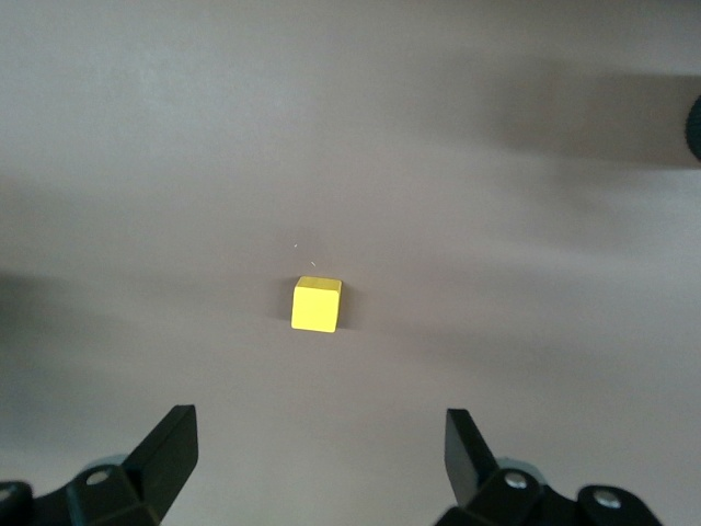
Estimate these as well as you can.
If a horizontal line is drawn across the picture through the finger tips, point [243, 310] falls above it.
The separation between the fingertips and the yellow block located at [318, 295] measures 31 cm.
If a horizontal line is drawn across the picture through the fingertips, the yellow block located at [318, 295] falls above it.
